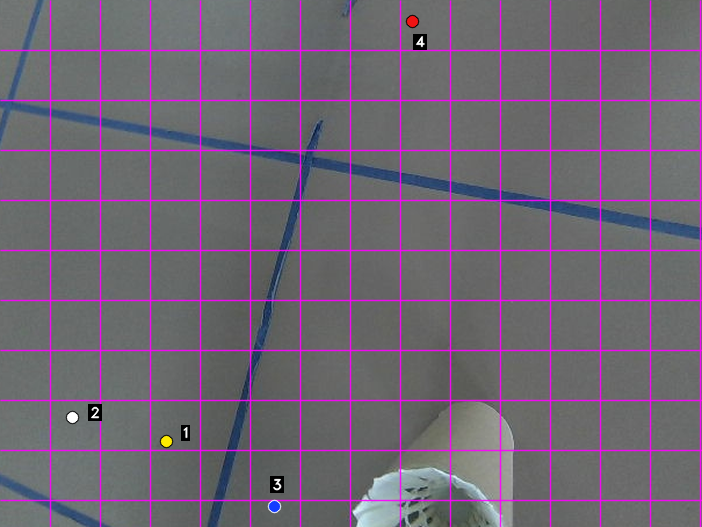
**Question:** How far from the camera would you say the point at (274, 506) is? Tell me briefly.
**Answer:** Approximately 464 millimeters.

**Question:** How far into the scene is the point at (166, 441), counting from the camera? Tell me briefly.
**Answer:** About 499 millimeters from the camera.

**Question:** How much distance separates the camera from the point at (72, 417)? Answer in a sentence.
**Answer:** That's 529 millimeters.

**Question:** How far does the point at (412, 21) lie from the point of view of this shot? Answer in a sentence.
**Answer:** I'd estimate 509 millimeters.

